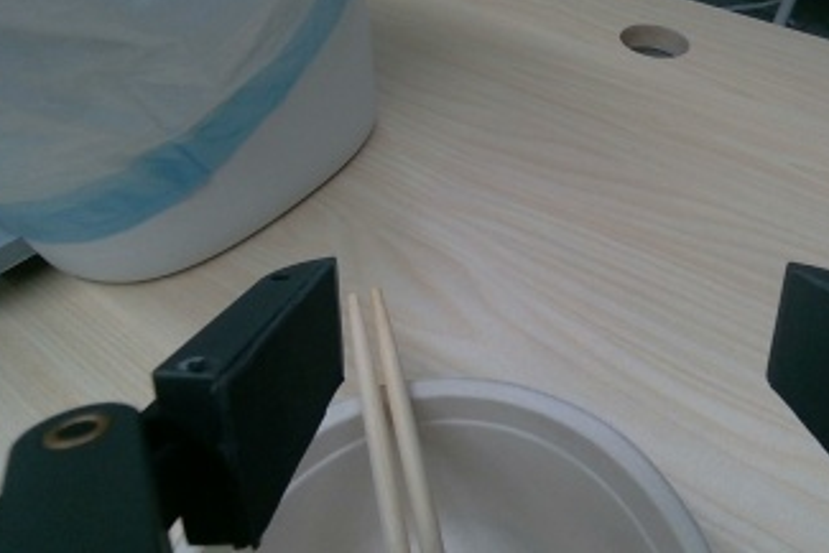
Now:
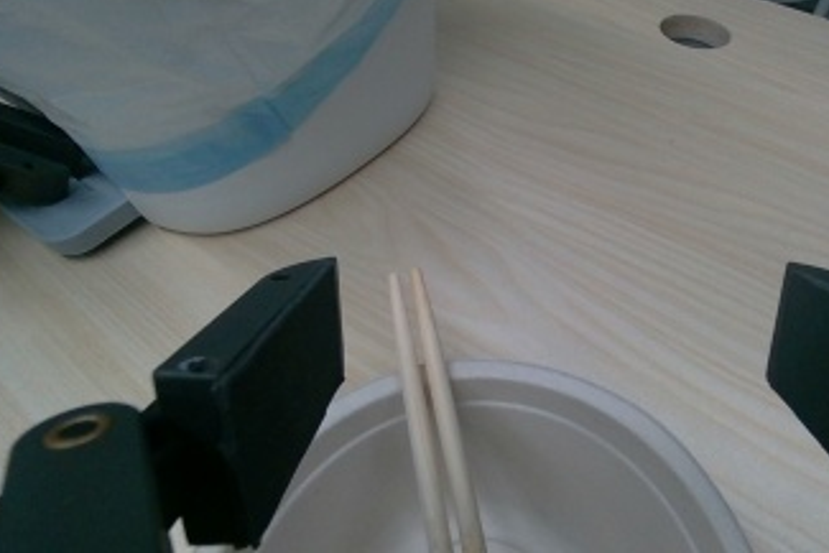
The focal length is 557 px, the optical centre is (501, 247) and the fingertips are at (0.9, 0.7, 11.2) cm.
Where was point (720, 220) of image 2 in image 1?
[683, 226]
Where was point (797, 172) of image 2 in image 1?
[757, 176]
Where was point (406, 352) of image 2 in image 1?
[366, 374]
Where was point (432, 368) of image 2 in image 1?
[392, 388]
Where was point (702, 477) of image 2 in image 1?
[665, 486]
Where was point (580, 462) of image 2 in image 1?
[544, 476]
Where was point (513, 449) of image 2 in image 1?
[477, 466]
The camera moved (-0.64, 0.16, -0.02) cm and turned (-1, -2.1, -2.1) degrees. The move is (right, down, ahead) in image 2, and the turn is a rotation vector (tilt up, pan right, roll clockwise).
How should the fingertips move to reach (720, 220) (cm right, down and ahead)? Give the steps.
In image 1: (683, 226)
Lens distortion: small
With the camera's turn undone = (683, 226) rotated by (1, 2.1, 2.1) degrees = (707, 223)
Disparity in x = 707 - 720 = -13 px
Pixels from centre = 707 - 501 = 206 px
Depth = (focal length * move right - pixels from centre * move ahead) / disparity = (557 * (-0.64) - 206 * (-0.02)) / (-13) = (-356.48 - (-4.12)) / (-13) = -352.36 / (-13) = 27.1 cm
Right of the camera = (x - centre x) * depth / focal length = (720 - 501) * 27.1 / 557 = 10.7 cm
Down from the camera = (y - centre y) * depth / focal length = (220 - 247) * 27.1 / 557 = -1.3 cm
Offset = (right, down, depth) - fingertips = (10.7, -1.3, 27.1) - (0.9, 0.7, 11.2) = (9.8, -2.0, 15.9) cm
Would closing now pinch that exact spot? no
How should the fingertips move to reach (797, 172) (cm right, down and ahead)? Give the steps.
In image 1: (757, 176)
Lens distortion: small
With the camera's turn undone = (757, 176) rotated by (1, 2.1, 2.1) degrees = (785, 175)
Disparity in x = 785 - 797 = -12 px
Pixels from centre = 785 - 501 = 284 px
Depth = (focal length * move right - pixels from centre * move ahead) / disparity = (557 * (-0.64) - 284 * (-0.02)) / (-12) = (-356.48 - (-5.68)) / (-12) = -350.8 / (-12) = 29.2 cm
Right of the camera = (x - centre x) * depth / focal length = (797 - 501) * 29.2 / 557 = 15.5 cm
Down from the camera = (y - centre y) * depth / focal length = (172 - 247) * 29.2 / 557 = -3.9 cm
Offset = (right, down, depth) - fingertips = (15.5, -3.9, 29.2) - (0.9, 0.7, 11.2) = (14.6, -4.6, 18.0) cm
Would closing now pinch that exact spot? no
